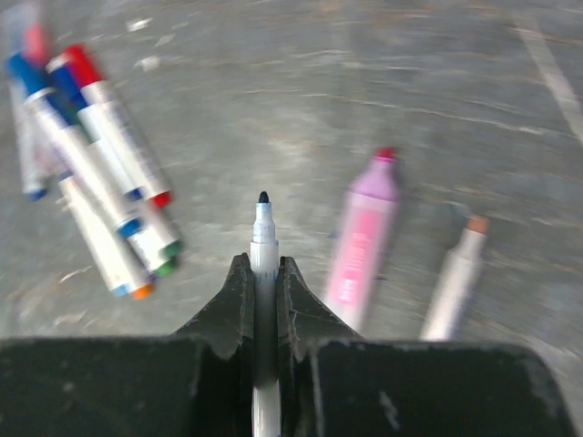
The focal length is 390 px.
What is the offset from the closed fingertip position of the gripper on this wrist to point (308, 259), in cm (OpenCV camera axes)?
(1.8, 0.7, 8.3)

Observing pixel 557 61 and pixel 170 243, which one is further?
pixel 170 243

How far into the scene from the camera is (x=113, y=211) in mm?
266

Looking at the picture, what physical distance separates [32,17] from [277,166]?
226 mm

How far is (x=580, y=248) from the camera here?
18.2cm

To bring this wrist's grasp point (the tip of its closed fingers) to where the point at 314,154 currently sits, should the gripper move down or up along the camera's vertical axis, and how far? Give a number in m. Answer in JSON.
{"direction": "up", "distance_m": 0.053}

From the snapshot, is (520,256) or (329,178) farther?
(329,178)

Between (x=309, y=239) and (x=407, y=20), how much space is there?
123 millimetres

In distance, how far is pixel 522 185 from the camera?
0.611 feet

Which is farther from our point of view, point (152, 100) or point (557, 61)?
point (152, 100)

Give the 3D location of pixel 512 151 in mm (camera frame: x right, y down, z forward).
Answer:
(101, -31, 185)

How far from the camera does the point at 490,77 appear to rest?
0.18 metres

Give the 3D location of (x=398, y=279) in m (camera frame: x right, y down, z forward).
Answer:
(0.057, 0.033, 0.215)

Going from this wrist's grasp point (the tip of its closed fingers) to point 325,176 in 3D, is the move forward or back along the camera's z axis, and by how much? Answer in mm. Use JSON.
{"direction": "forward", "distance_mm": 70}

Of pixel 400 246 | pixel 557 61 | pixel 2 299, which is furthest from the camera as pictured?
pixel 2 299

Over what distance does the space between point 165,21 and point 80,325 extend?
24.6 cm

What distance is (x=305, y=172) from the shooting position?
224 mm

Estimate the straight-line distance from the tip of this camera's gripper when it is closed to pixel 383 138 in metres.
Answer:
0.10

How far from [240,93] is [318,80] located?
0.05m

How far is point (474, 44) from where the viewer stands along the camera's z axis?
18.3 cm

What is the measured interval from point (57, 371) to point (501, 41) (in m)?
0.21

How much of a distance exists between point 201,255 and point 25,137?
0.18m

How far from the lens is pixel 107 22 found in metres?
0.26

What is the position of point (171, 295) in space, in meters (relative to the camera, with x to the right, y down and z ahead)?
(-0.085, 0.055, 0.276)

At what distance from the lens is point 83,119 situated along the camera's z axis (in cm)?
25.4

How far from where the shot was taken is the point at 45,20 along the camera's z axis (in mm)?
275

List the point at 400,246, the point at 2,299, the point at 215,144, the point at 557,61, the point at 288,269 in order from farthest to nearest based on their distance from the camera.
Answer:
1. the point at 2,299
2. the point at 215,144
3. the point at 400,246
4. the point at 557,61
5. the point at 288,269
